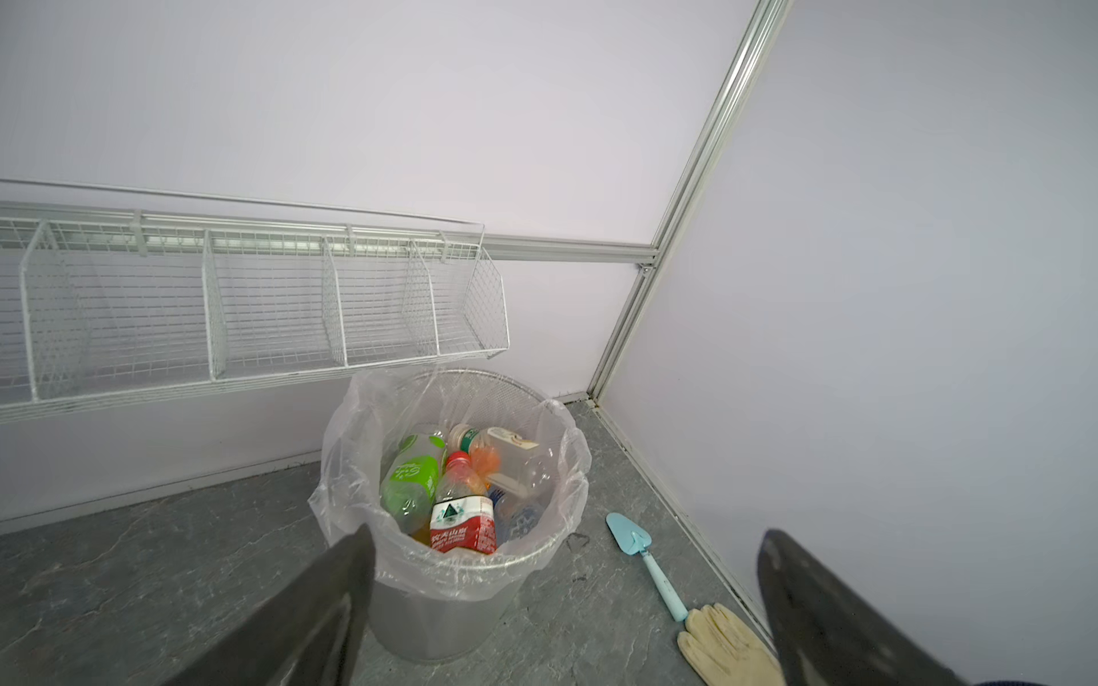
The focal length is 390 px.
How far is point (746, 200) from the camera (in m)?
0.735
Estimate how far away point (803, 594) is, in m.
0.077
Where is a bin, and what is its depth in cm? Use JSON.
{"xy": [448, 587], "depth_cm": 33.2}
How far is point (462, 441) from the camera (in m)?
0.568
